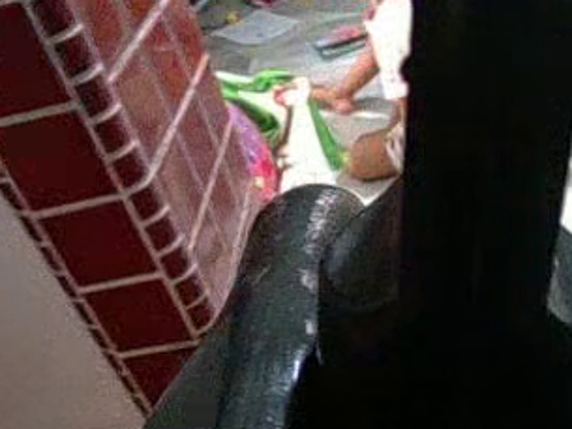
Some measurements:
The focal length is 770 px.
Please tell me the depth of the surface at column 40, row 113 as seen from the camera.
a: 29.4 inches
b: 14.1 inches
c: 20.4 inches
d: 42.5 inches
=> b
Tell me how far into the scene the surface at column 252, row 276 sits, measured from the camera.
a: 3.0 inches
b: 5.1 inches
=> a
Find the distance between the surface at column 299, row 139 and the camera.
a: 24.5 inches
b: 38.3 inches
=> b
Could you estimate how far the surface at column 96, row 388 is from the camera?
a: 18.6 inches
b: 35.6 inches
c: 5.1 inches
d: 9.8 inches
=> a
